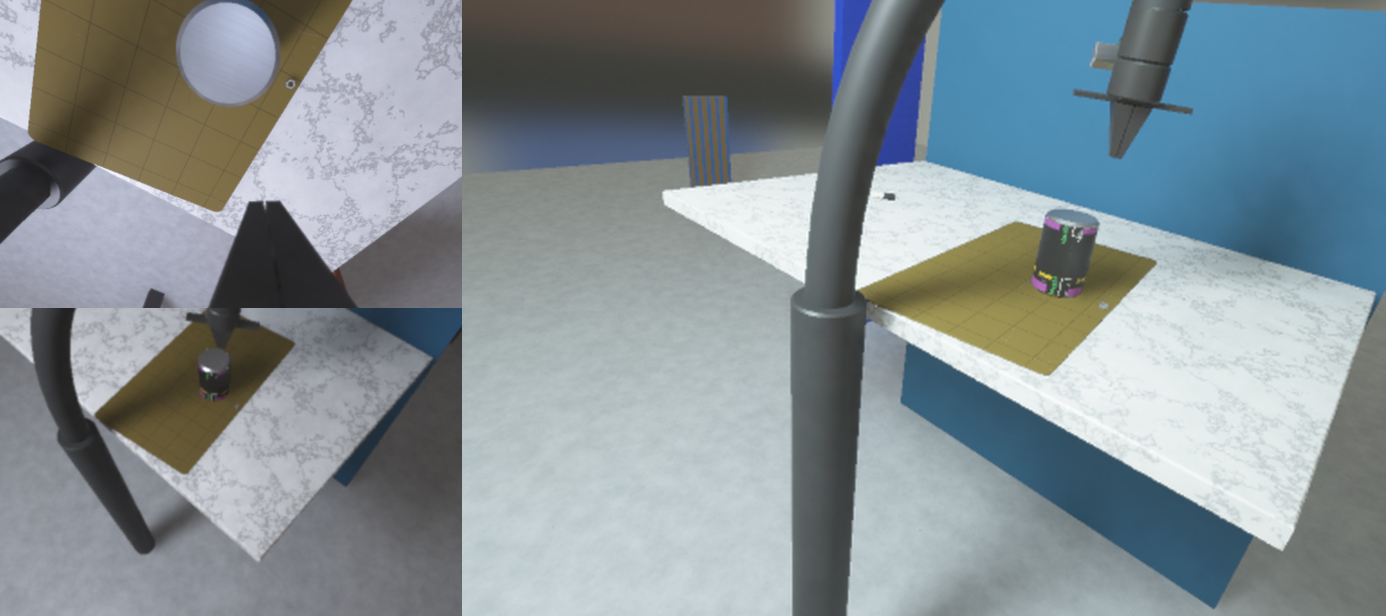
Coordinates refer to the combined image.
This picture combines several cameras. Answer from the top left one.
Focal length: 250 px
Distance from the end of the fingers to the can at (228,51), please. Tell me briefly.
Looks like 11.1 cm.
